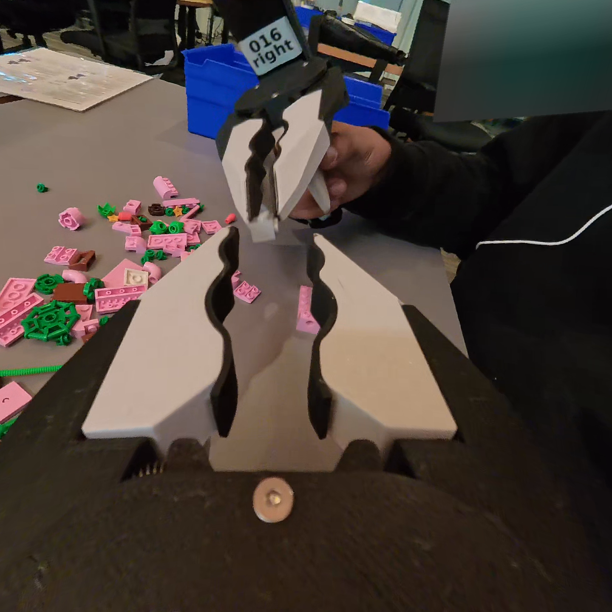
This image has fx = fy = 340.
Prompt: Farther one, the point at (24,27) or the grey table at (4,145)?
Response: The point at (24,27)

Prompt: For this image, determine the depth of the point at (581,333). Round it. Say it as you would aloud.
Response: Twenty-four centimetres

Prompt: What distance separates the point at (113,204) from the camera? Round it. Say it as you would aloud.
Response: Thirty centimetres

